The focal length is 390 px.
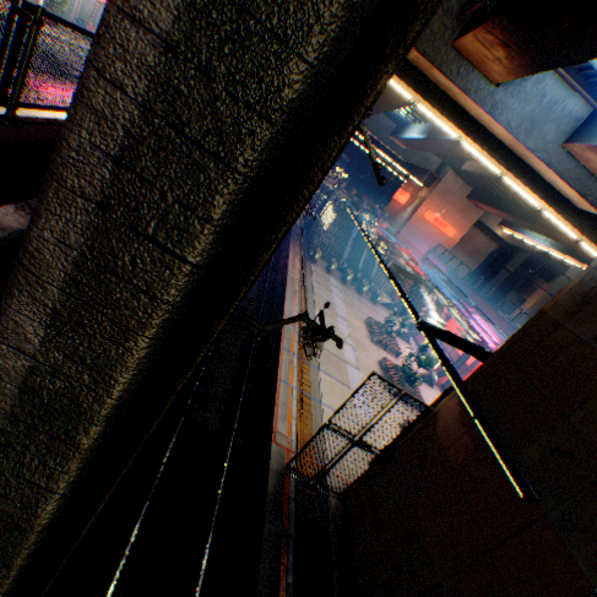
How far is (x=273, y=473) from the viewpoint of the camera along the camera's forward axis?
1278cm

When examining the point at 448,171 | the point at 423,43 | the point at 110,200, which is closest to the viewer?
the point at 110,200

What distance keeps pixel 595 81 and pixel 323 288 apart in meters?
23.2

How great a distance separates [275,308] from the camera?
27431mm

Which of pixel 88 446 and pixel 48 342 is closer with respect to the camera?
pixel 48 342

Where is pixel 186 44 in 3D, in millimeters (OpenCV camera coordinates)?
(-705, -1570, 2593)

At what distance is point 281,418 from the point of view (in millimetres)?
15600

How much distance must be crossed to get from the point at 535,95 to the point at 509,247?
1590 inches

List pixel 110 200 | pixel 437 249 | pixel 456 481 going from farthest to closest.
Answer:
1. pixel 437 249
2. pixel 456 481
3. pixel 110 200

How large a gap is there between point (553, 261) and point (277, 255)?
44.4 metres

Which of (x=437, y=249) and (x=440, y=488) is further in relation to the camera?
(x=437, y=249)

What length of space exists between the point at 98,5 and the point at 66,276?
1123 inches

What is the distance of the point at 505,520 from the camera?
8342 mm

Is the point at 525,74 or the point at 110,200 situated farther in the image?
the point at 525,74

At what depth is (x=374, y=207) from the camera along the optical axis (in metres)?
54.9

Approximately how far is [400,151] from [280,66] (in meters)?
46.7

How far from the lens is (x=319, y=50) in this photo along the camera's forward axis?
263 centimetres

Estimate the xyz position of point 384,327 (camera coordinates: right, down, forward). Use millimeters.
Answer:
(6976, 2561, 32431)

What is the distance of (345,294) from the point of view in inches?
1495

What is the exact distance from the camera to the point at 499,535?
8.25 meters

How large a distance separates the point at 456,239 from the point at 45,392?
50.5m

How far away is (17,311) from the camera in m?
3.26

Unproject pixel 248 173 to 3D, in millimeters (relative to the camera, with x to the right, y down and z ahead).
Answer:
(-366, -877, 2889)
